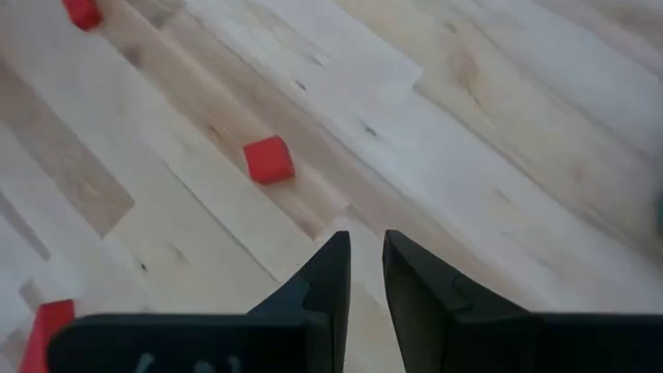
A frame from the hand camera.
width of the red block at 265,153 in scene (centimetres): 3
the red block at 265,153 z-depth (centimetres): 27
